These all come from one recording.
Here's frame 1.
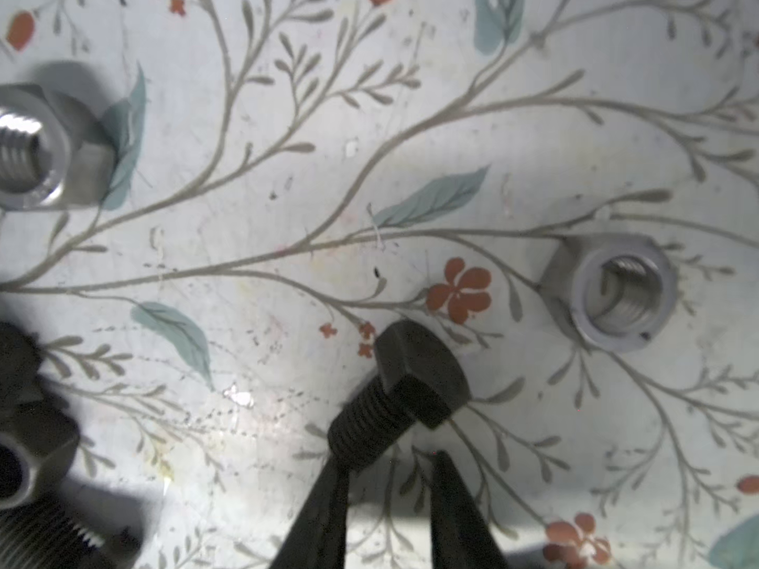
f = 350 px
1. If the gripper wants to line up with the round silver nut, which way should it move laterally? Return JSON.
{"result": "left"}
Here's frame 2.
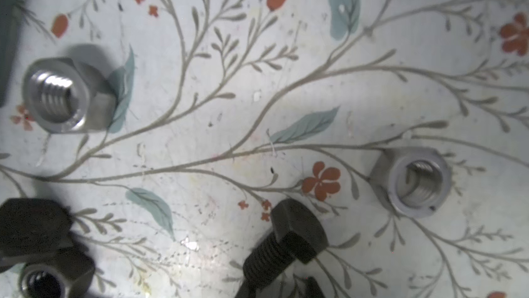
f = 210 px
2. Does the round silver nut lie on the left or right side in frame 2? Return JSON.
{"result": "left"}
